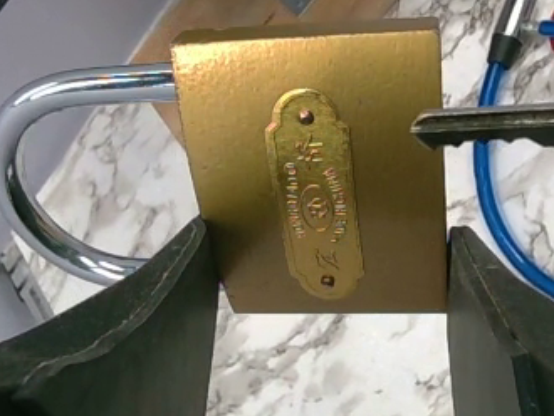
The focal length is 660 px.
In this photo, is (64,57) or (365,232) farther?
(64,57)

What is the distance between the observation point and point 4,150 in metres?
0.15

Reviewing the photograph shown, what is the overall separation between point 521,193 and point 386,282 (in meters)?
0.36

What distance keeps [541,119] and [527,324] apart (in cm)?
2.8

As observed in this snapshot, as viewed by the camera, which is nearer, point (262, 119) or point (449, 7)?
point (262, 119)

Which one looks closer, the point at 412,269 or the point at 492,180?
the point at 412,269

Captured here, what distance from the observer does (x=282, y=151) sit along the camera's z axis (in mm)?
127

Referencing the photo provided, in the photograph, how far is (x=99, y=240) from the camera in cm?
73.0

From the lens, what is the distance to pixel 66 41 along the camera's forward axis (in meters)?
0.72

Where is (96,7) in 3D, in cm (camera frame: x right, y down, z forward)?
(-19.1, -21.4, 71.6)

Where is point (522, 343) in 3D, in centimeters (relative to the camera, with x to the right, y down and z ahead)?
(3.0, 1.7, 7.9)

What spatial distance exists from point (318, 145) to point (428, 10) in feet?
1.52

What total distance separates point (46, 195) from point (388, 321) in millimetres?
469

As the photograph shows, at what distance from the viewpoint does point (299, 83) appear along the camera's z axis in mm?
120

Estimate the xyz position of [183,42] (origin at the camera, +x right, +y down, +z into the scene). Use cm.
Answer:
(-1.7, -3.1, 12.2)

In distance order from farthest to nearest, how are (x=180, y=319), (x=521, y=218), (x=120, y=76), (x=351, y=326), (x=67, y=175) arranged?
1. (x=67, y=175)
2. (x=351, y=326)
3. (x=521, y=218)
4. (x=120, y=76)
5. (x=180, y=319)

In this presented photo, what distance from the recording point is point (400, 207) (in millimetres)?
128

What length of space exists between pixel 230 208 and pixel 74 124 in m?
0.70

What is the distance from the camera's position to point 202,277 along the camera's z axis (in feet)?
0.38

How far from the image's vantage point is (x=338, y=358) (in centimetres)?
53.0

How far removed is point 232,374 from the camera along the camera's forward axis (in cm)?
58.9

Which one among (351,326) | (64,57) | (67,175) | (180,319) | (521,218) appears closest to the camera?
(180,319)

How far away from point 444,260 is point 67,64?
68.3 cm
